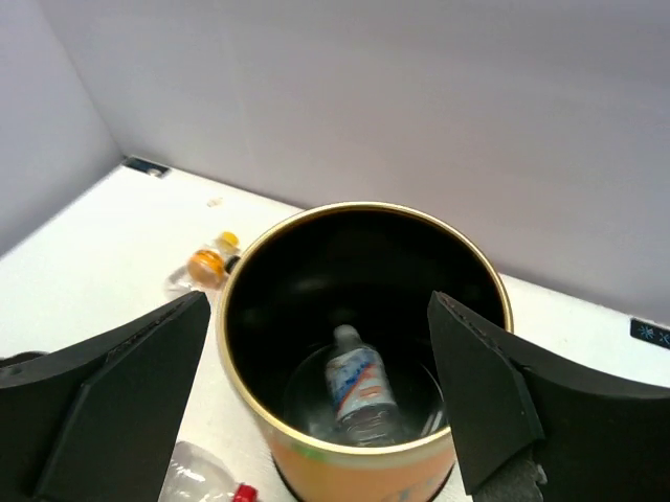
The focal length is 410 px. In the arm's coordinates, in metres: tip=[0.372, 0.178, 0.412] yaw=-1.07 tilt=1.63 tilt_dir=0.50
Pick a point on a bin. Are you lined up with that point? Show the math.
Bin: at (345, 476)
Going straight down, the gripper lands: below the image
Gap right in the image ≈ 0.003 m
Gap up in the image ≈ -0.011 m (measured parallel to the ground, though from here the point appears above the landing spot)
Image right, in the arm's axes = (cos(yaw), sin(yaw)) = (cos(-1.07), sin(-1.07)) = (0.480, -0.877)
Image up, in the arm's axes = (-sin(yaw), cos(yaw)) = (0.877, 0.480)
Move = gap right · image right + gap up · image up = 0.003 · (0.480, -0.877) + (-0.011) · (0.877, 0.480) = (-0.008, -0.008) m
Goal = tip + move = (0.372, 0.178) + (-0.008, -0.008) = (0.364, 0.170) m
Distance to move = √((-0.008)² + (-0.008)²) = 0.011 m
Lined up (within 0.02 m)? 0.011 < 0.02, so yes
